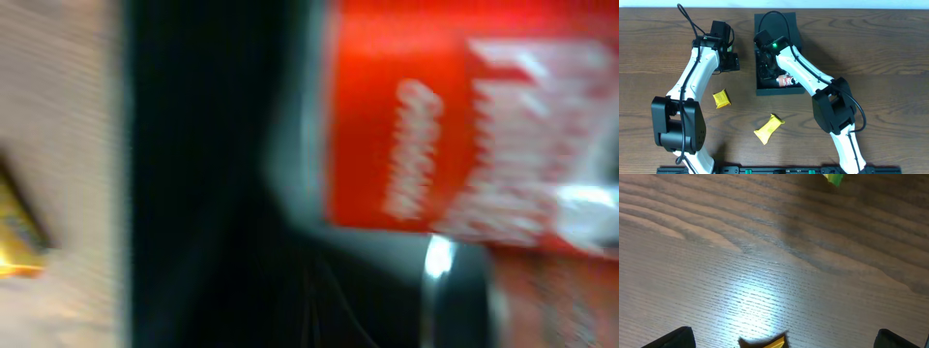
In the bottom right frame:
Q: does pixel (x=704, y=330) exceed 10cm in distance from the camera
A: Yes
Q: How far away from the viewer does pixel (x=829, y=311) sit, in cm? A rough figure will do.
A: 19cm
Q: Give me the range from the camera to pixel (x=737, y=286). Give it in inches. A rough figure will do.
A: 8in
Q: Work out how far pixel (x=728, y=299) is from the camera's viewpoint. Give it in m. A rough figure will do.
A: 0.20m
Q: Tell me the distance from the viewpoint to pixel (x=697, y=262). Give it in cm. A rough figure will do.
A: 20cm
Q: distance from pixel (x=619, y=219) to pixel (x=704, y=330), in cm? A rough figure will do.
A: 15cm
